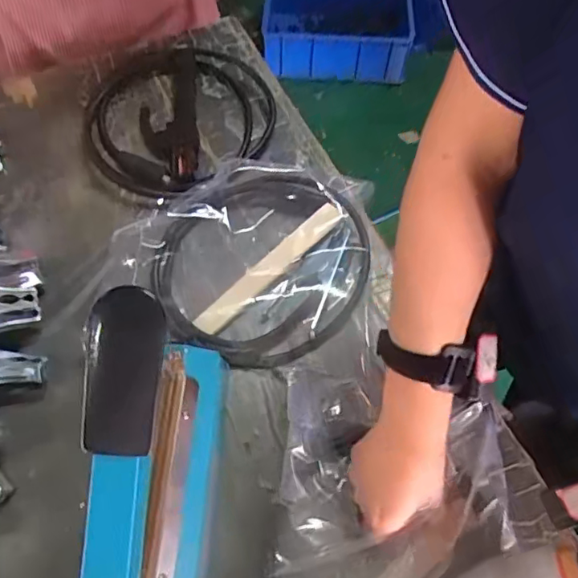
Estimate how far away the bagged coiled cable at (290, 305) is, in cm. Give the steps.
Edges: (151, 268), (370, 268)
Physical size ~ 23.9 cm
Apparent size = 370 - 151 = 219 px
Focal length ~ 550 px
Distance = focal length * physical size / apparent size = 550 * 23.9 / 219 = 60.0 cm
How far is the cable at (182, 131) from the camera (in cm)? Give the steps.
Edges: (85, 120), (276, 120)
Physical size ~ 23.8 cm
Apparent size = 276 - 85 = 191 px
Distance = focal length * physical size / apparent size = 550 * 23.8 / 191 = 68.5 cm
